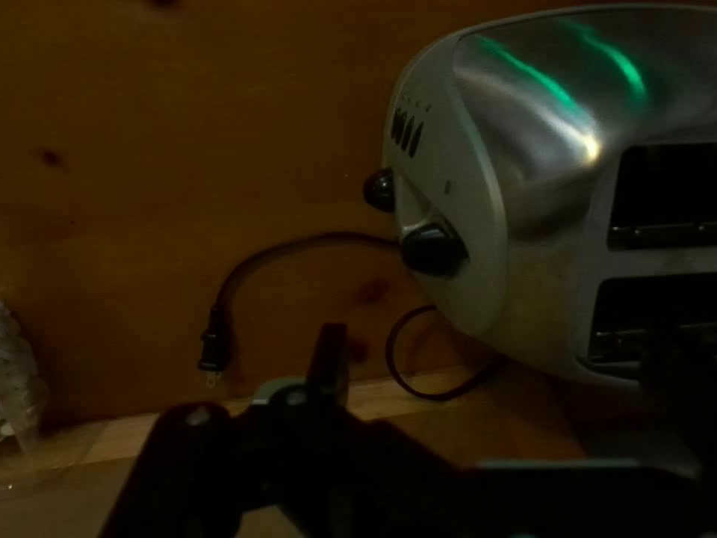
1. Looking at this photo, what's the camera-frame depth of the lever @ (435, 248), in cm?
The camera is 21.3 centimetres from the lever @ (435, 248).
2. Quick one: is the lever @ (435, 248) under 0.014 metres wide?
No.
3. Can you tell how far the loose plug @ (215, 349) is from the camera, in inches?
Roughly 15.2 inches from the viewpoint.
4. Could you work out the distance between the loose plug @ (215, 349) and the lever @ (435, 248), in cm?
Estimated: 23.2 centimetres.
